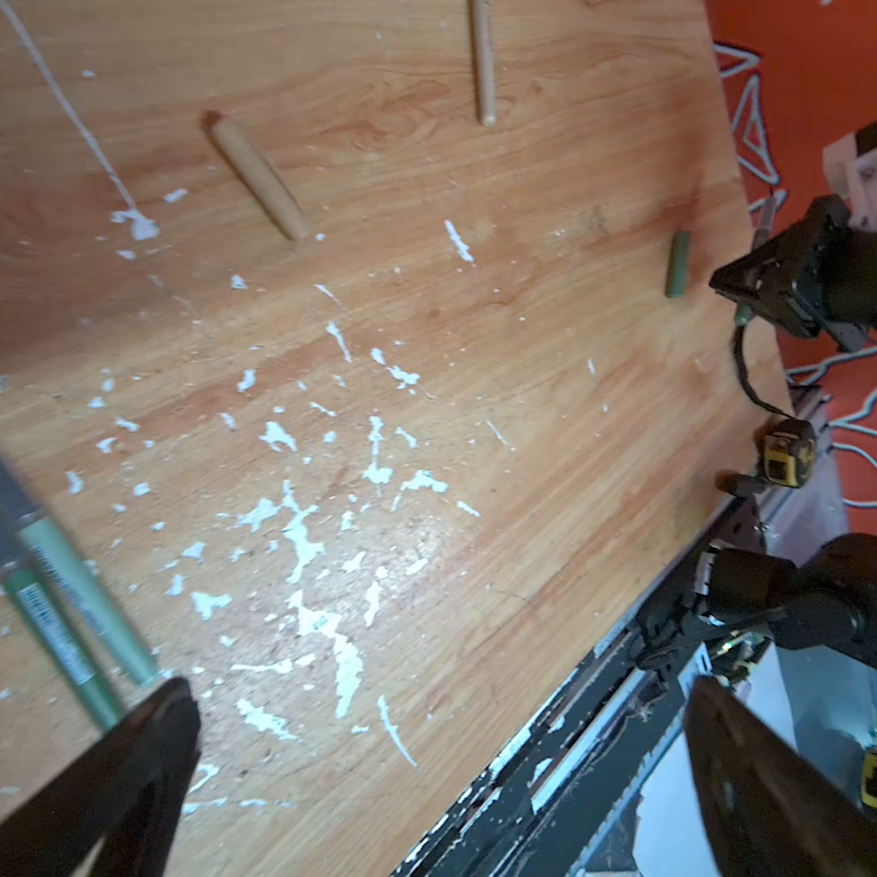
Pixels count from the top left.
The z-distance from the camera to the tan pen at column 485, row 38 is 31.8 cm.
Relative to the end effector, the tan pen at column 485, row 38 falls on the right.
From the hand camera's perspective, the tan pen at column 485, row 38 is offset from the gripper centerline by 15.3 cm up.
